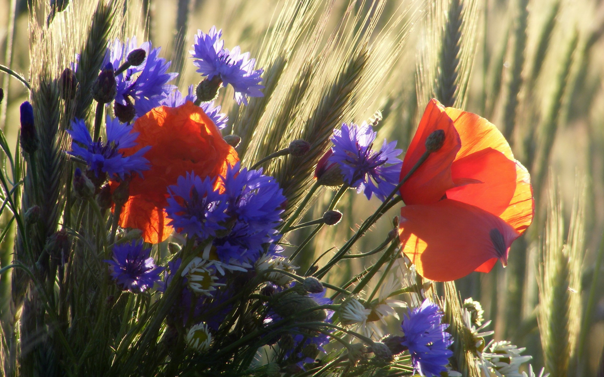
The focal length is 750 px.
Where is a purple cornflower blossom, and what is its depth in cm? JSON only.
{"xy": [250, 215], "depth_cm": 30.1}
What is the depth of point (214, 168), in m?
0.320
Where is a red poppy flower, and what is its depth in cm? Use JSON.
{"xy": [462, 197], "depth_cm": 35.1}
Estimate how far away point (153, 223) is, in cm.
33.9
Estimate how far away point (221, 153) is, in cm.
31.9
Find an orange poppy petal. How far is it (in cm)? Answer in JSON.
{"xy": [452, 239], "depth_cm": 32.5}
